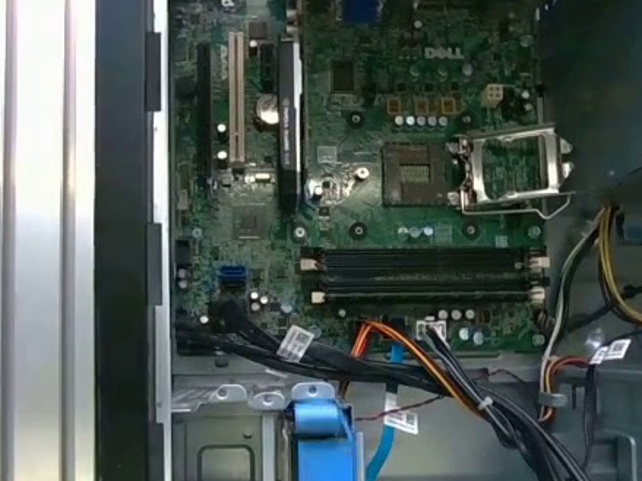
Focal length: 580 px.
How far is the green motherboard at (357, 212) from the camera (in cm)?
39.3
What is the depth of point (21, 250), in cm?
38.6
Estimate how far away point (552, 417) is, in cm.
35.8
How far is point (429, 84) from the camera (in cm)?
38.6
